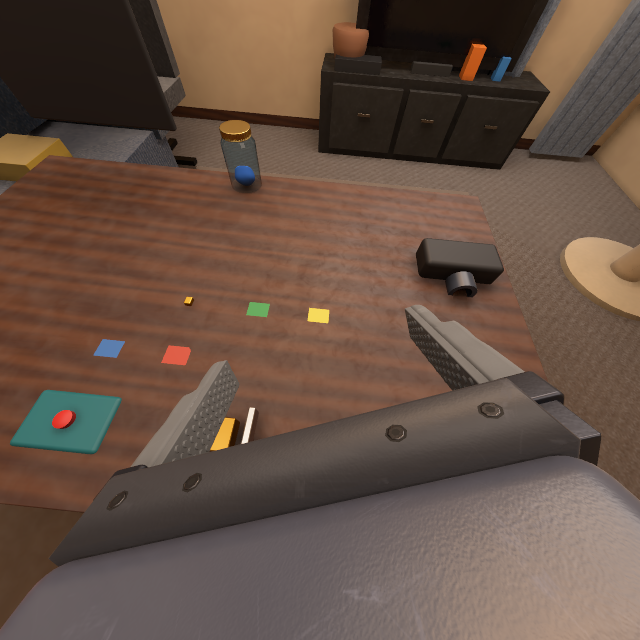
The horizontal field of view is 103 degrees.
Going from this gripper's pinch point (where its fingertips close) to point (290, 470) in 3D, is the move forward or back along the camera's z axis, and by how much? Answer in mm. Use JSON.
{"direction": "back", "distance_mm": 99}

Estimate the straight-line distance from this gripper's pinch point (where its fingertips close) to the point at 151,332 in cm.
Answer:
48.2

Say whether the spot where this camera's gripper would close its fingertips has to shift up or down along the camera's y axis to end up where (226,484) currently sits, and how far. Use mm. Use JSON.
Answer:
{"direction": "down", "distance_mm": 20}

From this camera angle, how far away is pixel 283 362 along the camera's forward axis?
19.02 inches

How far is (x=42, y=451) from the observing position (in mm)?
392

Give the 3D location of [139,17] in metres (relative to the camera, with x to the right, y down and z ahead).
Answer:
(-1.154, -1.933, 1.615)

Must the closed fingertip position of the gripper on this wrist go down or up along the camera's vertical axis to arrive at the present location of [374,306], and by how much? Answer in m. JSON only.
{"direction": "up", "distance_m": 0.047}

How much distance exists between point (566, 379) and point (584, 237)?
1350 mm

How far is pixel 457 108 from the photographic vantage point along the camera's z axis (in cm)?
204.9

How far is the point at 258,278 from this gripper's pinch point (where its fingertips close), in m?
0.47

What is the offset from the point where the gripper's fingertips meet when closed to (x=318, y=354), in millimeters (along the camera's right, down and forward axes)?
(-1, 50, 340)

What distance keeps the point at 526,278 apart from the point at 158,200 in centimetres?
211.2

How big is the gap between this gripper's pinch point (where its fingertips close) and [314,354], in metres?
0.34

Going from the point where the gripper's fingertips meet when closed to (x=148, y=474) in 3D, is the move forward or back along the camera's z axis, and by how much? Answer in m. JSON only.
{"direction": "back", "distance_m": 0.087}

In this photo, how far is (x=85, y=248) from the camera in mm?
607

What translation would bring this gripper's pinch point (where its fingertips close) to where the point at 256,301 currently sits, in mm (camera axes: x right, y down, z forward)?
(-137, -58, 396)

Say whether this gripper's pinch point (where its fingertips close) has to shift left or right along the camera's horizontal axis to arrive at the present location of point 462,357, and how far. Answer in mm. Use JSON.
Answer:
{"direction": "right", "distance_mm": 54}

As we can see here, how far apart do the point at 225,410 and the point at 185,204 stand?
753mm

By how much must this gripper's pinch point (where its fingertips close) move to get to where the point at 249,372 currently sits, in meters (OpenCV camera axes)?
(-0.130, 0.080, 0.315)

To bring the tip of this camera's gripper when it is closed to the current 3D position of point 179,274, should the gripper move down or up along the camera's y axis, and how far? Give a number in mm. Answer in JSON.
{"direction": "up", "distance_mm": 122}
